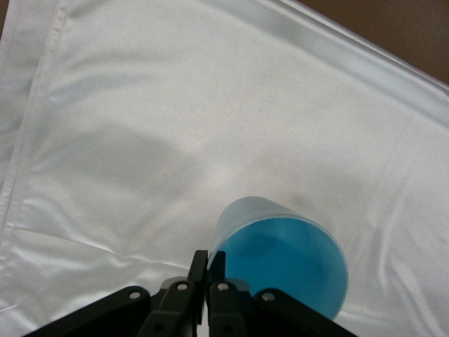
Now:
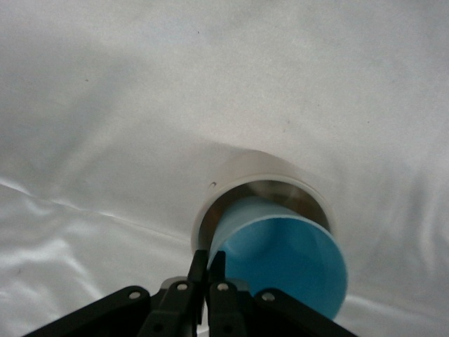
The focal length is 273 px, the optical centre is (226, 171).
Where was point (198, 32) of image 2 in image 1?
[243, 146]
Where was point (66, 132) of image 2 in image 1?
[145, 209]
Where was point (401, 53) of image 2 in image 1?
[366, 158]
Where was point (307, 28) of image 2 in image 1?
[311, 144]
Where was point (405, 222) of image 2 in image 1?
[369, 259]
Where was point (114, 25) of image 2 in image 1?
[187, 141]
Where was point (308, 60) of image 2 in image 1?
[311, 162]
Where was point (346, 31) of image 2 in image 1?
[334, 146]
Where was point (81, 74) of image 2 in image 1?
[161, 172]
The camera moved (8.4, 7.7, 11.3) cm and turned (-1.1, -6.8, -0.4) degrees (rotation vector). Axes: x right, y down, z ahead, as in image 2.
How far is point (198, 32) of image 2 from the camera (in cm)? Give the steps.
Same point in image 1: (243, 146)
Lens distortion: small
Corrected for the turn = (243, 146) rotated by (1.1, 6.8, 0.4) degrees = (276, 141)
Shift in y = 141 − 32 = 109 px
Pixels from centre = 141 − 171 = -30 px
Depth = (focal length × move down − pixels from centre × move ahead) ÷ shift = (273 × 7.7 − (-30) × 11.3) ÷ 109 = (2102.1 − (-339)) ÷ 109 = 2441.1 ÷ 109 = 22.4 cm
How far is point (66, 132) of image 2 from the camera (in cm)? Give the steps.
Same point in image 1: (145, 209)
Lens distortion: small
Corrected for the turn = (145, 209) rotated by (1.1, 6.8, 0.4) degrees = (179, 202)
Shift in x = 179 − 66 = 113 px
Pixels from centre = 179 − 226 = -47 px
Depth = (focal length × move right − pixels from centre × move ahead) ÷ shift = (273 × 8.4 − (-47) × 11.3) ÷ 113 = (2293.2 − (-531.1)) ÷ 113 = 2824.3 ÷ 113 = 25.0 cm
